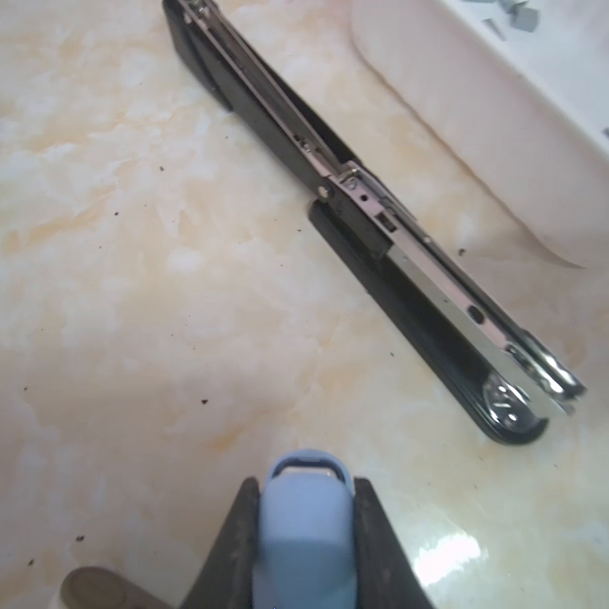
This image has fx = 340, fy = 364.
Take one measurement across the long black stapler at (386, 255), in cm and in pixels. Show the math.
Physical size ≈ 26.7 cm
Edges: (171, 32), (547, 422)
Size in the image = √((547 - 171)² + (422 - 32)²) = 542 px
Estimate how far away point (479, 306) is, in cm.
15.0
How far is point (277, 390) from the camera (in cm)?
16.2
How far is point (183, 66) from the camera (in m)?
0.210
